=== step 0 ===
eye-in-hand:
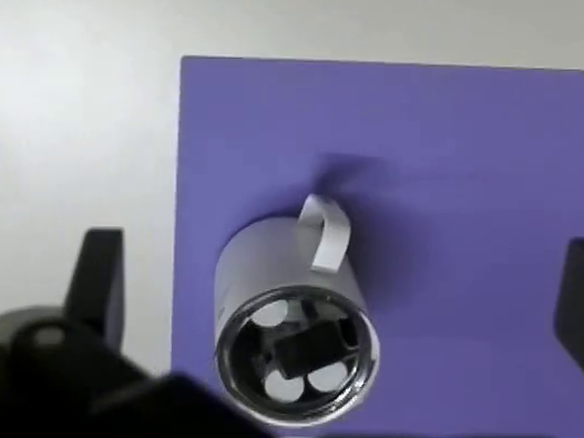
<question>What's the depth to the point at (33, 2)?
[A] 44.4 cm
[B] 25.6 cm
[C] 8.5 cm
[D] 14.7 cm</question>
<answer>[A] 44.4 cm</answer>
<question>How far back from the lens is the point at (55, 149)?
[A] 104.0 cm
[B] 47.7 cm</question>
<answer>[B] 47.7 cm</answer>
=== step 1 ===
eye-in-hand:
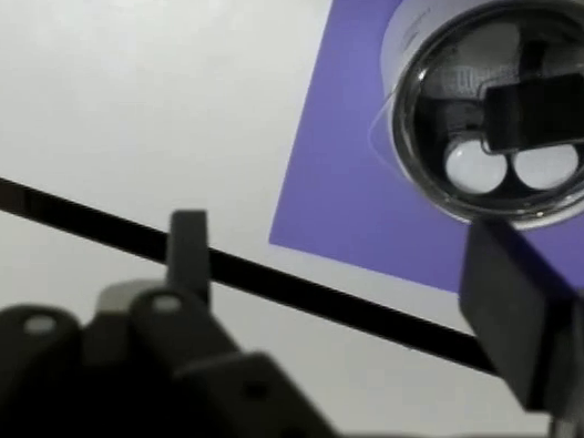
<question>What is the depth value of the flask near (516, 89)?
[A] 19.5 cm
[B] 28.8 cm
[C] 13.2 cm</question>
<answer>[B] 28.8 cm</answer>
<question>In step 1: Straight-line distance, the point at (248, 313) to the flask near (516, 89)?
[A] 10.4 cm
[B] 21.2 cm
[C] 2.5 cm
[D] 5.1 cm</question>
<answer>[B] 21.2 cm</answer>
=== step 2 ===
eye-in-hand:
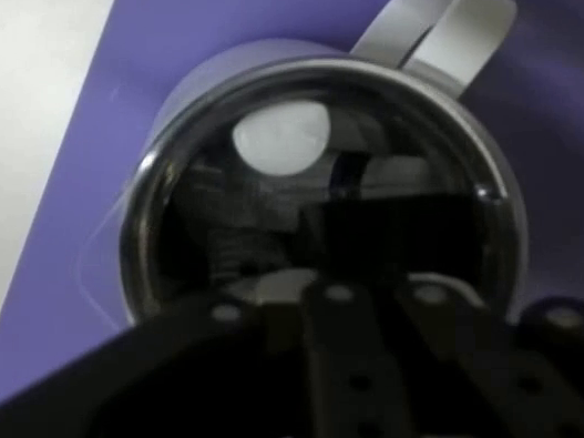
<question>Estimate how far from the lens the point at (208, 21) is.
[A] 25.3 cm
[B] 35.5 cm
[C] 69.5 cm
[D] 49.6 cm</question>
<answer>[A] 25.3 cm</answer>
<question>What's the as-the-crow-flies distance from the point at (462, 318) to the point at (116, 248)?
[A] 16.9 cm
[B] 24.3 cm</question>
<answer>[A] 16.9 cm</answer>
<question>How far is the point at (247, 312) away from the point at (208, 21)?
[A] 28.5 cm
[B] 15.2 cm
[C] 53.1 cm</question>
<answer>[B] 15.2 cm</answer>
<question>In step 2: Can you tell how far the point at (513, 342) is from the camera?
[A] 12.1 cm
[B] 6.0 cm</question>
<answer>[A] 12.1 cm</answer>
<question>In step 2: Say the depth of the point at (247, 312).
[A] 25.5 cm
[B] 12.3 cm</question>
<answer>[B] 12.3 cm</answer>
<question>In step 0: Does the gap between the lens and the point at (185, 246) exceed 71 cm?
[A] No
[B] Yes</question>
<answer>[A] No</answer>
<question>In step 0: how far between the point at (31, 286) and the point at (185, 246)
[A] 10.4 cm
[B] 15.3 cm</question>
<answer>[A] 10.4 cm</answer>
